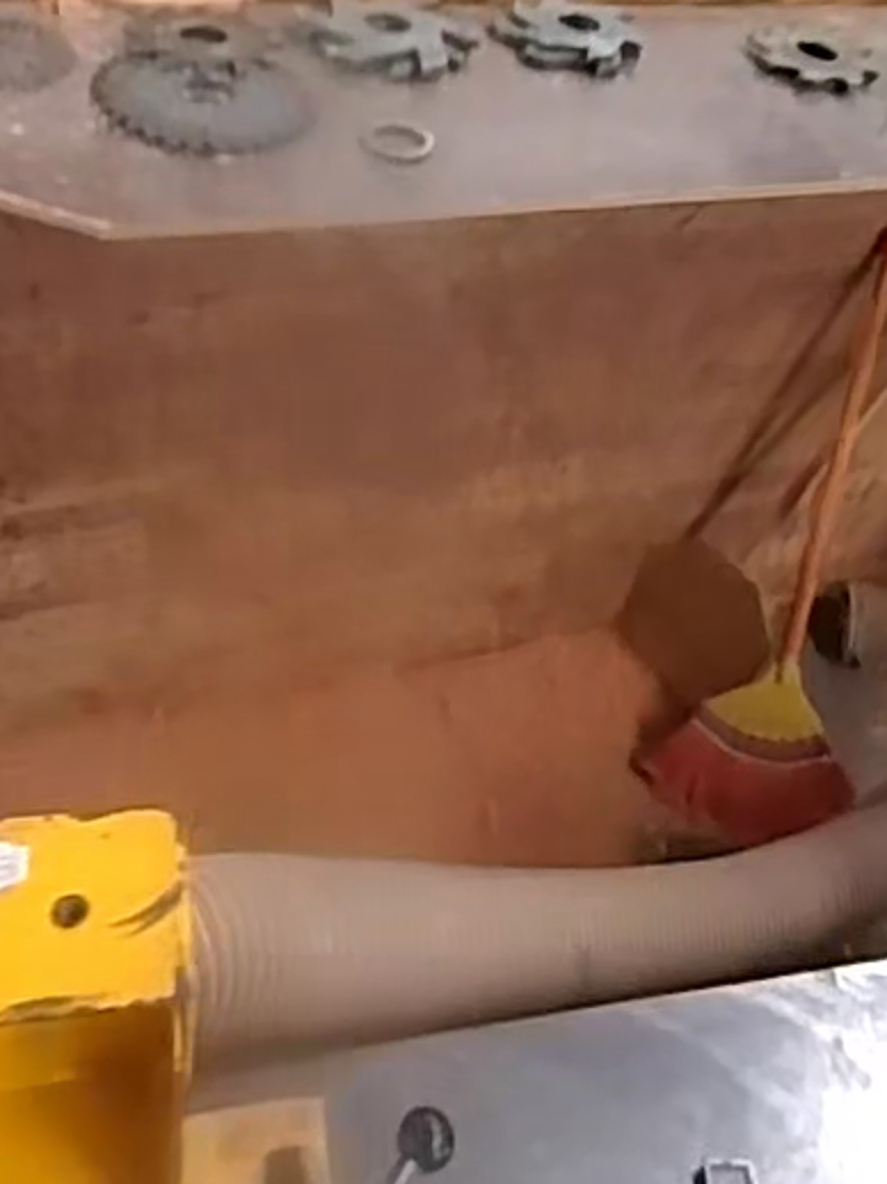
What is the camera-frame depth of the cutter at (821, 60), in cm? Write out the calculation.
Opposite edges: (746, 53), (879, 66)
Physical size parallel to the image plane ≈ 11.0 cm
Apparent size = sqrt((879 - 746)^2 + (66 - 53)^2) = 134 px
Focal length ≈ 1300 px
Depth = focal length * physical size / apparent size = 1300 * 11.0 / 134 = 106.7 cm
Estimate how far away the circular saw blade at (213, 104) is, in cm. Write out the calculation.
Opposite edges: (91, 94), (310, 113)
Physical size parallel to the image plane ≈ 14.6 cm
Apparent size = sqrt((310 - 91)^2 + (113 - 94)^2) = 220 px
Depth = focal length * physical size / apparent size = 1300 * 14.6 / 220 = 86.3 cm
